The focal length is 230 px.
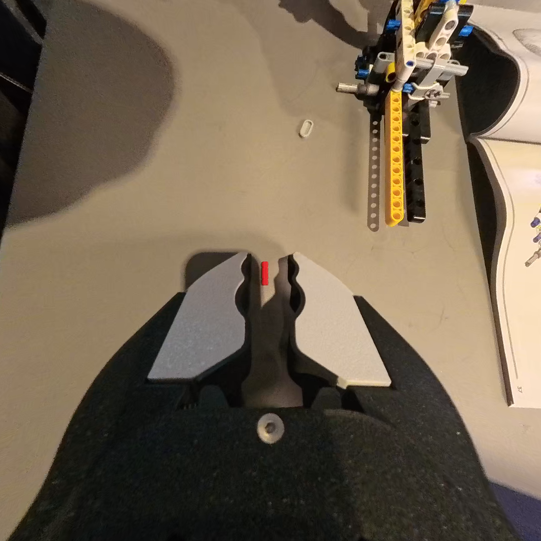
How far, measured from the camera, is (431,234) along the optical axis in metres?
0.163

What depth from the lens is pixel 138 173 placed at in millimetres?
159

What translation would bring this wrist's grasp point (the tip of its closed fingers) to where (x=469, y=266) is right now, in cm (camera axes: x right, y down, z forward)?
(13.9, 0.6, 1.4)

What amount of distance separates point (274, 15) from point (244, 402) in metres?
0.308

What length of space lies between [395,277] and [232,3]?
0.886 ft

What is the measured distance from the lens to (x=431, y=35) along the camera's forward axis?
145 millimetres

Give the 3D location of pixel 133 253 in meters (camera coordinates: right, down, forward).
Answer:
(-0.088, -0.011, 0.146)

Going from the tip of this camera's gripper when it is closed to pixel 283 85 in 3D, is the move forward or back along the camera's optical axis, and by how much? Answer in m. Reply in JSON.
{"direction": "forward", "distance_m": 0.039}

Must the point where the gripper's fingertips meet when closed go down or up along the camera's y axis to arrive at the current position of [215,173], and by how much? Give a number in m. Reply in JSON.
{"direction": "up", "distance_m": 0.061}

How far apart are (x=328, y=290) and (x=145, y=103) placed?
0.195 m

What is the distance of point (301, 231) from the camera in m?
0.157

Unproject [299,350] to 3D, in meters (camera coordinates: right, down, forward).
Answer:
(0.009, 0.025, 0.072)

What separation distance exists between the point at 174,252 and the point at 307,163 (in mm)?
115

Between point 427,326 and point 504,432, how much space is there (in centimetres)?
7.2

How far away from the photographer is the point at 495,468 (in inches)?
5.17

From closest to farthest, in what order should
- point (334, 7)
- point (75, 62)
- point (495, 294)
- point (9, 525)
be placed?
point (9, 525)
point (495, 294)
point (75, 62)
point (334, 7)

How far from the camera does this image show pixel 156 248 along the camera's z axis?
148mm

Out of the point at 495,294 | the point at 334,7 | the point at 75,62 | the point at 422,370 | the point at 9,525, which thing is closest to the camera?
the point at 422,370

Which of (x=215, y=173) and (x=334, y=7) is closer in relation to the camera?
(x=215, y=173)

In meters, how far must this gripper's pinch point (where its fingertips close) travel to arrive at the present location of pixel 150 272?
0.077

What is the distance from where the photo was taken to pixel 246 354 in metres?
0.073

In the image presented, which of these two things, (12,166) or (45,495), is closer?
(45,495)

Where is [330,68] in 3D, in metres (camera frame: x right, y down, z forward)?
(0.050, -0.169, 0.190)

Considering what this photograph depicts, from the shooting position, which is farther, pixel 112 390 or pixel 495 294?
pixel 495 294

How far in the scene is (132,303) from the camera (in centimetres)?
13.9

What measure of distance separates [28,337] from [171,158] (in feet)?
0.463

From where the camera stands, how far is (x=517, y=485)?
13.0 cm
